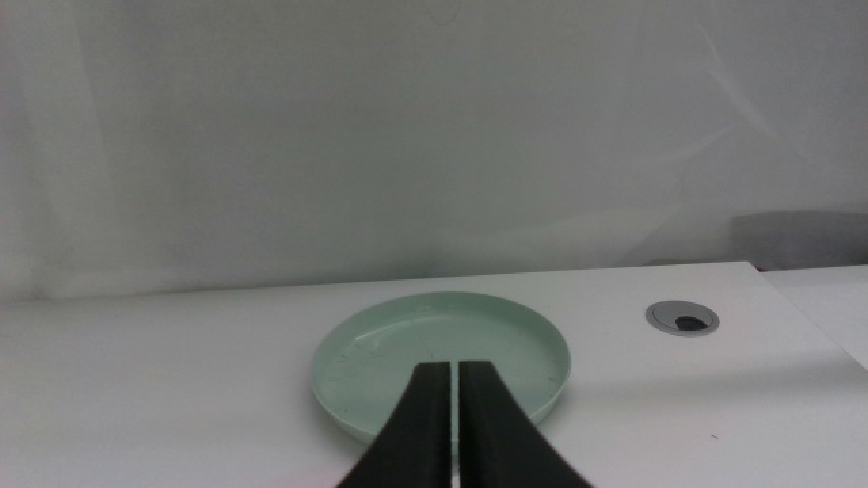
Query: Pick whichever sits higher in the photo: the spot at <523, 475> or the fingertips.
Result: the fingertips
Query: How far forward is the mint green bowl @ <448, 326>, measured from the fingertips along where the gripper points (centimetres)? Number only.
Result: 35.1
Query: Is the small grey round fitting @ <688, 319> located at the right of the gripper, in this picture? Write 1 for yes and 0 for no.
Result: 1
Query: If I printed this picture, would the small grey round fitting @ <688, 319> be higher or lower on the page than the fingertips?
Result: higher
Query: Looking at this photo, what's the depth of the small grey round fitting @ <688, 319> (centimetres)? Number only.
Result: 50.5
